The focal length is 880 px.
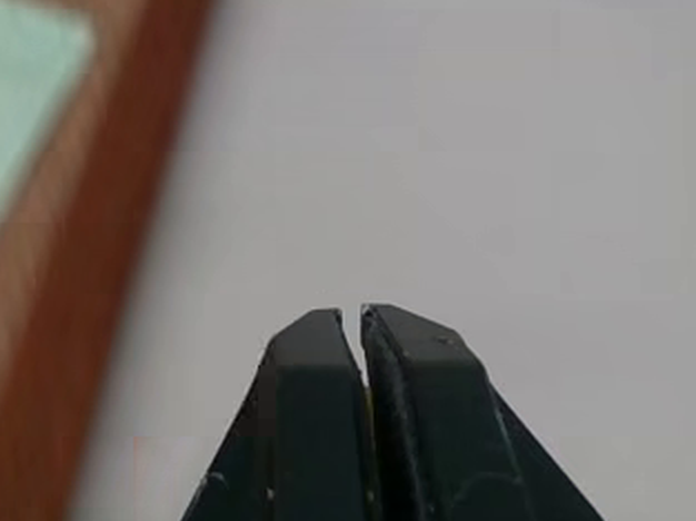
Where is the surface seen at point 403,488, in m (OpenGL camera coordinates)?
(0.004, -0.018, -0.071)

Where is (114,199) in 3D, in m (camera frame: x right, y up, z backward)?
(-0.054, 0.014, -0.198)

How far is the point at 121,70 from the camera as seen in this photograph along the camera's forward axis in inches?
8.76

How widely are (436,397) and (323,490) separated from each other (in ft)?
0.05

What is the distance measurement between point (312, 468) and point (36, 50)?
184mm

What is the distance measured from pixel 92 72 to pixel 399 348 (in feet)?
0.54

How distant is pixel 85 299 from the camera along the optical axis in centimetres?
18.0

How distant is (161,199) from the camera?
0.21m

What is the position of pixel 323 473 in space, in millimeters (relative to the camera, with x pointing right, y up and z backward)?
(-2, -16, -67)

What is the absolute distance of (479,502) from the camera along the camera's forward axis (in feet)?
0.22

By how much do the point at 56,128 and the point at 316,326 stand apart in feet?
0.46

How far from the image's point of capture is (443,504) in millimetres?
66

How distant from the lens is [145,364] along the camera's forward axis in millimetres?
182

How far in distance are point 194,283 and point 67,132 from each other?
4.9cm

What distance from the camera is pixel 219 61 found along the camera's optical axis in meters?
0.24

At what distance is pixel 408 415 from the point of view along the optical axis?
0.243 feet

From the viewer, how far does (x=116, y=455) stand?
16.9 cm
